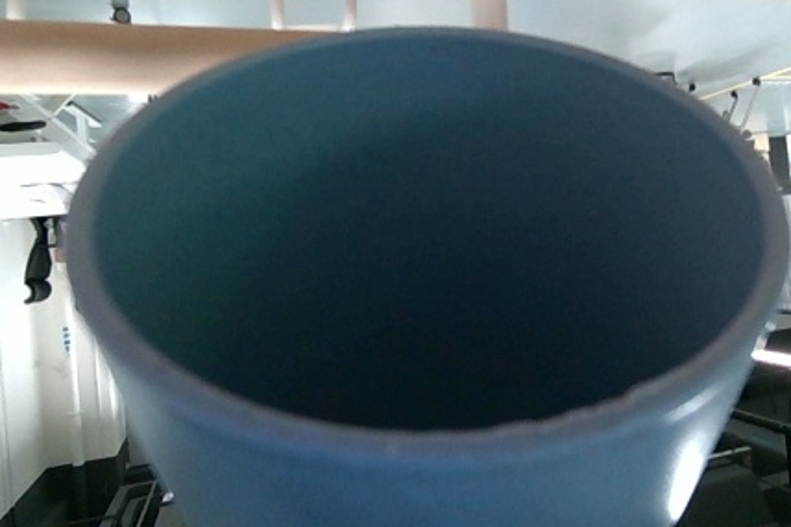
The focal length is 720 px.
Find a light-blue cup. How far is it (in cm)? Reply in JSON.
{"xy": [424, 322], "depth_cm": 16.2}
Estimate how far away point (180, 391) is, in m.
0.072
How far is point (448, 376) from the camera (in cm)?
16.8
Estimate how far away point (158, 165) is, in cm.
10.9
